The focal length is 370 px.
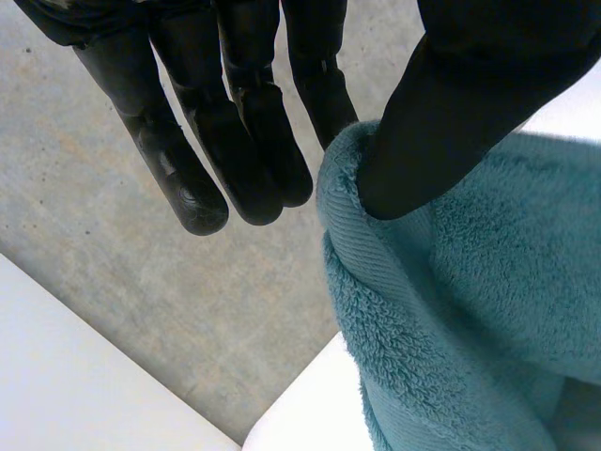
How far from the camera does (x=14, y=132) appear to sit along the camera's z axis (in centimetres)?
62.2

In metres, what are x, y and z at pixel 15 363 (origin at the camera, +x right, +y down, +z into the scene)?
(-0.380, 0.179, 0.486)

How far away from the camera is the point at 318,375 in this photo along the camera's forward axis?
650 mm

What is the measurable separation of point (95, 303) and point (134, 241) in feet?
0.443

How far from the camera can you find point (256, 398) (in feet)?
2.332

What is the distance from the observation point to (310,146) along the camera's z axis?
685mm

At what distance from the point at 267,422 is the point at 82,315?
390 mm

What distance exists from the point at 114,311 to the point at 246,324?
0.243 meters

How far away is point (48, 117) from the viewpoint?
62.6 centimetres

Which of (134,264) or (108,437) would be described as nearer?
(108,437)

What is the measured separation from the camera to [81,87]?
625 millimetres

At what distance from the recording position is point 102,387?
1.846 ft

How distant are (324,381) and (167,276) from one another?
1.103 ft

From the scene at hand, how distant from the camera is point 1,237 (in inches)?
25.03

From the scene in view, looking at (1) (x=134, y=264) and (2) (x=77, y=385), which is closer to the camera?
(2) (x=77, y=385)

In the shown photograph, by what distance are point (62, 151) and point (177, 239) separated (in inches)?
9.72

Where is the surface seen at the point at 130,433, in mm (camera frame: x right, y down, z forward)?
(-248, 298, 531)

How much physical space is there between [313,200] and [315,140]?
112mm

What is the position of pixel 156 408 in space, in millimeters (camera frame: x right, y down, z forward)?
(-244, 302, 615)

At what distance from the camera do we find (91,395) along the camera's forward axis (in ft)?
1.754

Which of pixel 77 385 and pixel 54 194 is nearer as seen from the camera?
pixel 77 385
